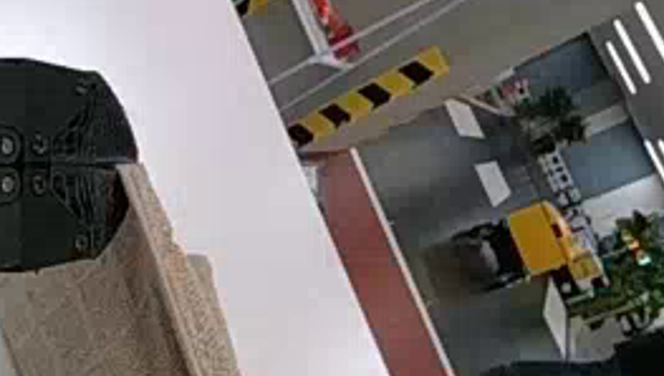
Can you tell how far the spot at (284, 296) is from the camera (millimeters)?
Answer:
502 mm
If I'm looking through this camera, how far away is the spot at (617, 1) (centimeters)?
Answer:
222.7 cm
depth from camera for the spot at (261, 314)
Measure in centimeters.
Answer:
46.1 cm
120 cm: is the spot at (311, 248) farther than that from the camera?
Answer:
No
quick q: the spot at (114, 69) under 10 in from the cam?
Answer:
No
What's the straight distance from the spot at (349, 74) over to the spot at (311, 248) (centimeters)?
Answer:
169.8 cm
